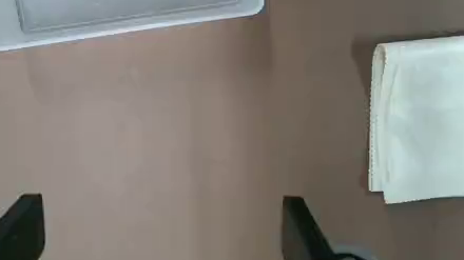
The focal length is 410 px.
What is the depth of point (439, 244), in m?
0.593
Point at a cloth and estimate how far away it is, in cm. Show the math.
Position in the image: (446, 95)
Edges: (446, 38), (446, 196)
Span in pixels = 196 - 38 = 158 px
Physical span: about 22.4 cm
Distance from the camera = focal length * physical span / span in pixels = 410 * 22.4 / 158 = 58.1 cm
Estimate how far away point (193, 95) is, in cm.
56.1
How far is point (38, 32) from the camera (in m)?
0.553
